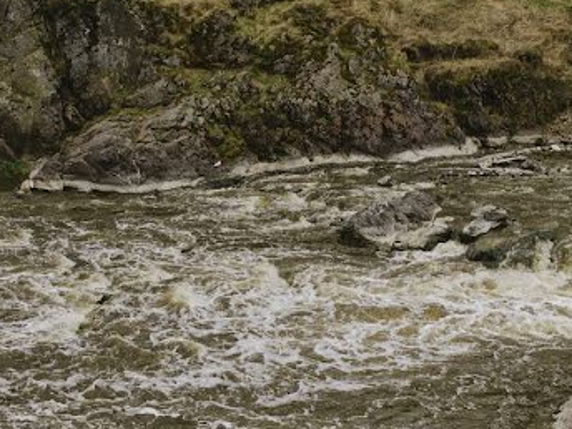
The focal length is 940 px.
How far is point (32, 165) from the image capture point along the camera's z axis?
35107mm

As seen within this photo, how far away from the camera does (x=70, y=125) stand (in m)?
36.1

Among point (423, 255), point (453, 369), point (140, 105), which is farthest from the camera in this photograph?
point (140, 105)

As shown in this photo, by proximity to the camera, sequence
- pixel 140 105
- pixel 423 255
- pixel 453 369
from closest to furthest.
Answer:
pixel 453 369
pixel 423 255
pixel 140 105

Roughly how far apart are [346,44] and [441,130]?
17.4 feet

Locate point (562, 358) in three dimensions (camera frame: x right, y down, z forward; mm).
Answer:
(5676, 2933, 18666)

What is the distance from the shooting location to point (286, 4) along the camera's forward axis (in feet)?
130

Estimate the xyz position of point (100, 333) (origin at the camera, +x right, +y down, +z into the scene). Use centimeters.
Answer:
(-407, 266, 2109)

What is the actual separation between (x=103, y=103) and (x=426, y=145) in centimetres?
1207

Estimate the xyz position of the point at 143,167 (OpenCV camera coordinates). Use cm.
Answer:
(-482, -156, 3326)

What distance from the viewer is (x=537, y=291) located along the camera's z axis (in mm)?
21885

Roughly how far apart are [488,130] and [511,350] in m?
18.5

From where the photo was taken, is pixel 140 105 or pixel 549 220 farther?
pixel 140 105

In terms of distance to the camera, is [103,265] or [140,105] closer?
[103,265]

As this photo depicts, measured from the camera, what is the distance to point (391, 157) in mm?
34821

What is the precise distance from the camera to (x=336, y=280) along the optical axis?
76.6 feet

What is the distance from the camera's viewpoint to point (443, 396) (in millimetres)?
17571

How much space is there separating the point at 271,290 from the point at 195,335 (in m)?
2.93

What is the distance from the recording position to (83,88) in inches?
1447

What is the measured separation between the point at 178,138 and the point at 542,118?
14113 mm

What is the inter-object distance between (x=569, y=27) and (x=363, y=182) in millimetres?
13333

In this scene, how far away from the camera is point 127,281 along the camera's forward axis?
24070 millimetres
